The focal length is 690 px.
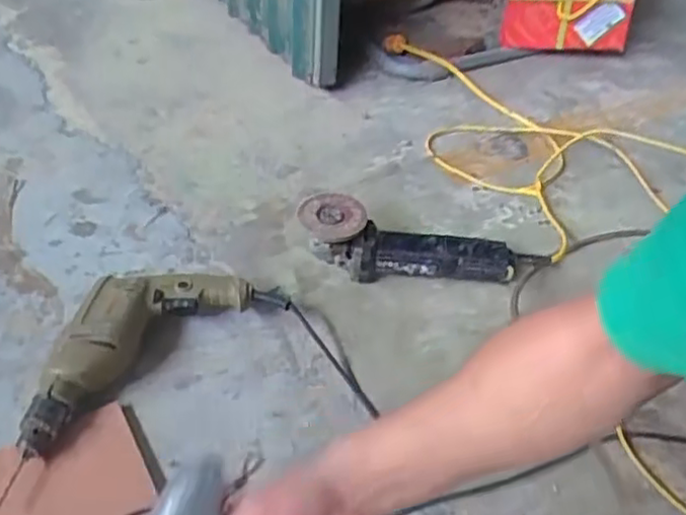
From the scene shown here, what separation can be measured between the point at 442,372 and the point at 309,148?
0.515 m

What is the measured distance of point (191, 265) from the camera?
3.197 feet

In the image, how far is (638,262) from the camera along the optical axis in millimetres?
381

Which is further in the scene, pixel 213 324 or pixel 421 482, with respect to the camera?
pixel 213 324

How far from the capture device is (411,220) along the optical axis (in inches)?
40.98

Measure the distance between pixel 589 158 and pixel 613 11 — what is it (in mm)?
359

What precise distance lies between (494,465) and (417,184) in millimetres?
694

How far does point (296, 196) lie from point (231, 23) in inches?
22.74

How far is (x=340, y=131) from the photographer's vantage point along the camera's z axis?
46.12 inches

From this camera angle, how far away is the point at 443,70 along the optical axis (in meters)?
1.343

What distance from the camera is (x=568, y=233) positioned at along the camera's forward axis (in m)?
1.012

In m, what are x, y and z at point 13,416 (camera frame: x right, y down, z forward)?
(-0.378, 0.182, 0.791)

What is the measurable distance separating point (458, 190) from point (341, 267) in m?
0.262

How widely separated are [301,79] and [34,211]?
0.548 metres

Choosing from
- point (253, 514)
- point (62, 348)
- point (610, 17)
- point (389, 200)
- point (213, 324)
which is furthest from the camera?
point (610, 17)

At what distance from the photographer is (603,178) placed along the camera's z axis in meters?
1.161

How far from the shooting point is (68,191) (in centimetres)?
109.7

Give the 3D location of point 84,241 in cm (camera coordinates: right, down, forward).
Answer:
(-37.2, -2.3, 99.2)

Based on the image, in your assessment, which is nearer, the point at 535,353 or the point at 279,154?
the point at 535,353

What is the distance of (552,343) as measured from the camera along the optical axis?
17.58 inches

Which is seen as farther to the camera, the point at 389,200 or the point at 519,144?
the point at 519,144

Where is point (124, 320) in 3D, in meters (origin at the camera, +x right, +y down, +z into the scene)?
(-0.249, 0.072, 0.784)

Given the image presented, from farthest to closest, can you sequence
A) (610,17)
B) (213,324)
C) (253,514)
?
(610,17) → (213,324) → (253,514)
